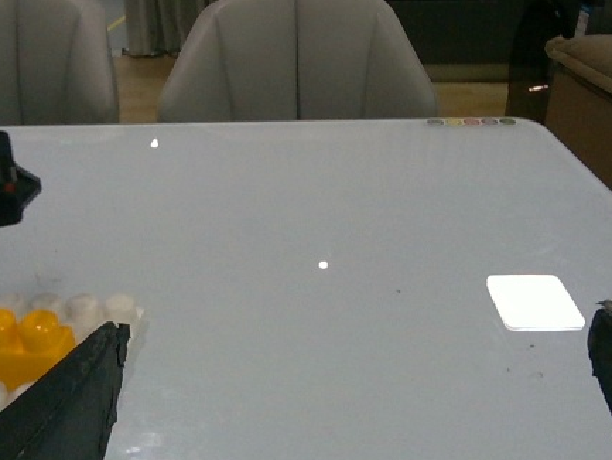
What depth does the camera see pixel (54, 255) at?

Estimated at 578 mm.

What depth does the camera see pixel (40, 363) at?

Estimated at 387 mm.

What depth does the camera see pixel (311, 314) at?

Estimated at 505 mm.

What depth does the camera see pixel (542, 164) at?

Estimated at 763 mm.

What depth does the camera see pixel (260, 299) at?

Estimated at 521 mm.

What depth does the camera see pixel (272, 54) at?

Estimated at 971 mm.

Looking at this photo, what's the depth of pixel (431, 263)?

Roughly 571 mm from the viewpoint.

